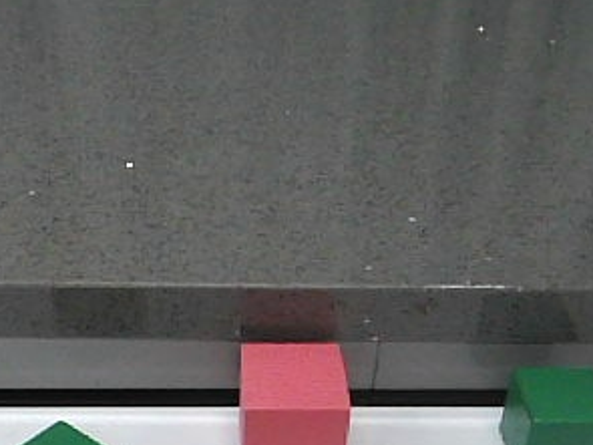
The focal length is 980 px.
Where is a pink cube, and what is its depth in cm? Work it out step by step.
Location: (292, 383)
Edges: (240, 413), (348, 413)
Size in pixels = 348 − 240 = 108 px
Physical size ≈ 5.9 cm
Distance = focal length × physical size ÷ size in pixels = 980 × 5.9 ÷ 108 = 53.5 cm
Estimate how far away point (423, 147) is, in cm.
71.7
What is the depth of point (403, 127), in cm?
74.1
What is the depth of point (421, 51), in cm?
86.7
